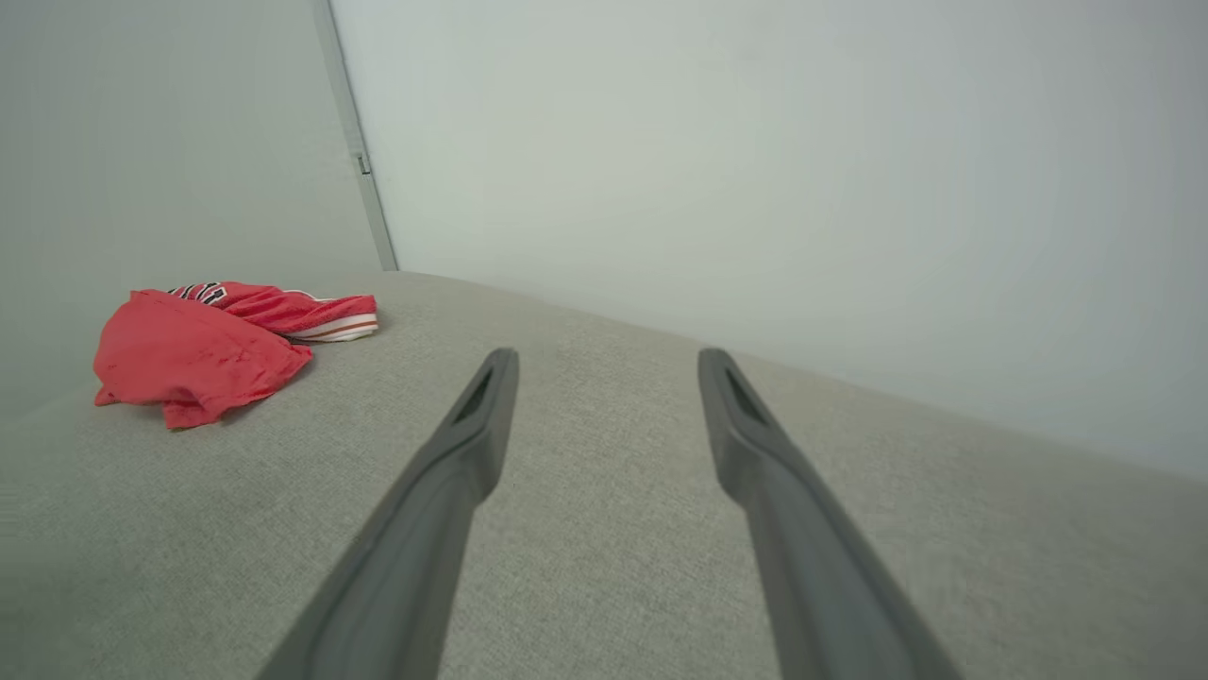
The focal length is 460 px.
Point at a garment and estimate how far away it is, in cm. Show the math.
Pixel: (304, 317)
Edges: (205, 304), (376, 322)
Apparent size = √((376 − 205)² + (322 − 304)²) = 172 px
Physical size ≈ 15.6 cm
Depth = focal length × physical size / apparent size = 460 × 15.6 / 172 = 41.7 cm
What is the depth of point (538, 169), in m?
0.65
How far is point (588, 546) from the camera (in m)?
0.24
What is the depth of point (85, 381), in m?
0.40
